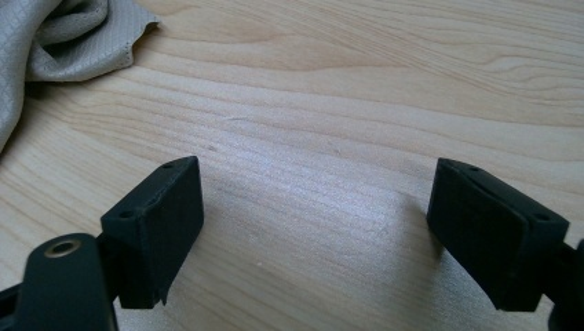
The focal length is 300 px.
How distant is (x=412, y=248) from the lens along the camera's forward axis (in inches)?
3.85

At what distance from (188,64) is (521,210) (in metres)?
0.131

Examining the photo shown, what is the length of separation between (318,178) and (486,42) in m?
0.110

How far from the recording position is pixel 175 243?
0.073 metres

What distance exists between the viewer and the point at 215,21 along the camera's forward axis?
0.148 m

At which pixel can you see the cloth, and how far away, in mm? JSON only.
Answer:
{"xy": [65, 37], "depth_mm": 127}

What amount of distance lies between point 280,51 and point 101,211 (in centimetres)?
9.8

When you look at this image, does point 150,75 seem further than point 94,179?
Yes

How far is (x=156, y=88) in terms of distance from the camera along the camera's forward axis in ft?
0.420

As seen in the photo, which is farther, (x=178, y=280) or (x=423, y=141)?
(x=423, y=141)

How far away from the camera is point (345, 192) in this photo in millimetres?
107

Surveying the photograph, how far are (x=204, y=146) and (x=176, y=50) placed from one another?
0.182 ft

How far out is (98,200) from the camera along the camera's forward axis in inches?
4.16

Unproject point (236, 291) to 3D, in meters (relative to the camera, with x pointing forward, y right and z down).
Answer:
(0.092, -0.017, 0.039)

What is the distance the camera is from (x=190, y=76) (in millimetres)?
131

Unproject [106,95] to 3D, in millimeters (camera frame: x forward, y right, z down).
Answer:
(126, -78, -30)

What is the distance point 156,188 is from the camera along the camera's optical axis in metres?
0.070

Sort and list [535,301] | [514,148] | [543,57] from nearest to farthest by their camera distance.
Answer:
[535,301] < [514,148] < [543,57]
